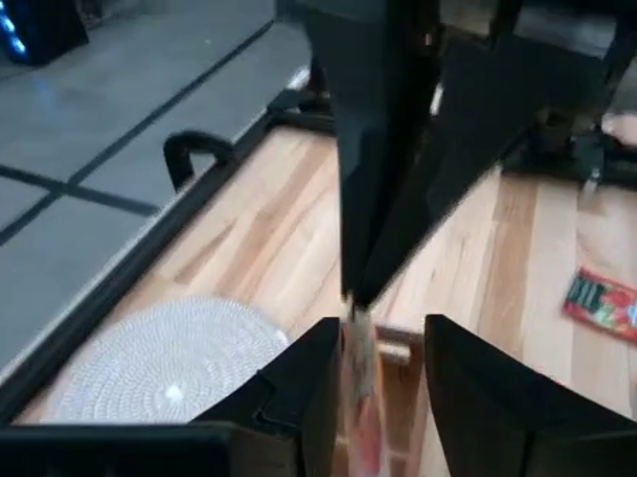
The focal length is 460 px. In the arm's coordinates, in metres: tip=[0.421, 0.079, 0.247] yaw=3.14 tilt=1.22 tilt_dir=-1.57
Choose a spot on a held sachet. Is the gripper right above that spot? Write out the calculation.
Held sachet: pixel (363, 423)
Going straight down, the gripper lands at: (381, 406)
Offset right in the picture ~ -0.005 m
Offset up in the picture ~ -0.006 m
Picture right, in the arm's axes = (cos(yaw), sin(yaw)) = (cos(3.14), sin(3.14)) = (-1.000, 0.002)
Picture up, in the arm's axes = (-sin(yaw), cos(yaw)) = (-0.002, -1.000)
Move = offset right * picture right + offset up * picture up = -0.005 * (-1.000, 0.002) + (-0.006) * (-0.002, -1.000) = (0.005, 0.006) m
New position = tip + move = (0.421, 0.079) + (0.005, 0.006) = (0.426, 0.085) m
Distance to move = sqrt(0.005**2 + 0.006**2) = 0.008 m
Lined up (within 0.02 m)? 0.008 < 0.02, so yes
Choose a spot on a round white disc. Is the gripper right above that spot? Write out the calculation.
Round white disc: pixel (164, 360)
Going straight down, the gripper lands at: (381, 406)
Offset right in the picture ~ -0.160 m
Offset up in the picture ~ 0.164 m
Picture right, in the arm's axes = (cos(yaw), sin(yaw)) = (cos(3.14), sin(3.14)) = (-1.000, 0.002)
Picture up, in the arm's axes = (-sin(yaw), cos(yaw)) = (-0.002, -1.000)
Move = offset right * picture right + offset up * picture up = -0.160 * (-1.000, 0.002) + 0.164 * (-0.002, -1.000) = (0.160, -0.164) m
New position = tip + move = (0.421, 0.079) + (0.160, -0.164) = (0.581, -0.085) m
Distance to move = sqrt(0.160**2 + (-0.164)**2) = 0.229 m
Lined up (within 0.02 m)? 0.229 >= 0.02, so no
